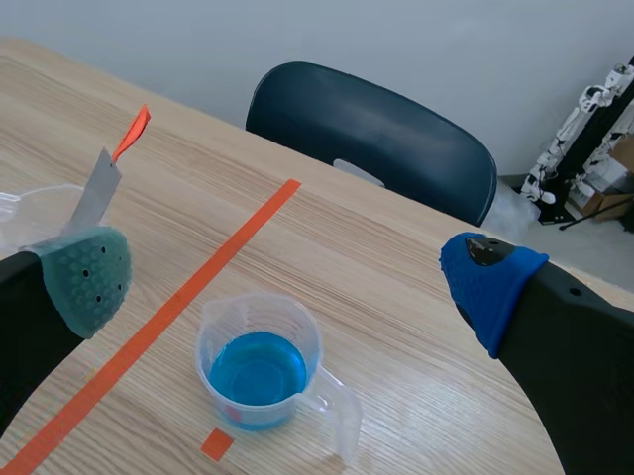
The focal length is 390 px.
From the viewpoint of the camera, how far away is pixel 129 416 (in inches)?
12.68

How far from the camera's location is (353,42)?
1.186 m

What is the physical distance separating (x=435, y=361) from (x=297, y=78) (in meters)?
0.503

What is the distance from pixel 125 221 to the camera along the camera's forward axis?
46.3cm

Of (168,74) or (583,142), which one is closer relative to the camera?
(168,74)

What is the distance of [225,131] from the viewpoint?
2.034ft

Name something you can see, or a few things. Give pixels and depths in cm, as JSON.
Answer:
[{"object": "plate", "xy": [94, 193], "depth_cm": 34.8}]

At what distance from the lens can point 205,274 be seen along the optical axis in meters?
0.429

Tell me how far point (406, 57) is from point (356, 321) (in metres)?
1.118

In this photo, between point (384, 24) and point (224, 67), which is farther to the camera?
point (384, 24)

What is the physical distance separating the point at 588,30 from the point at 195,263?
160.5 cm

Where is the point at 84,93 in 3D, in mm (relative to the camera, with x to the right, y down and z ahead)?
(-393, -234, 630)

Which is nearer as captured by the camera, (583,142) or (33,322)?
(33,322)

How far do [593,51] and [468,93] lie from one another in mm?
489

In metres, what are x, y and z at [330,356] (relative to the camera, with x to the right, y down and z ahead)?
(0.007, 0.122, 0.388)

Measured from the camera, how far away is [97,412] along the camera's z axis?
12.60 inches

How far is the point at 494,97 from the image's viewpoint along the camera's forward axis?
148.3cm

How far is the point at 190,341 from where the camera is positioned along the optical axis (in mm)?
375
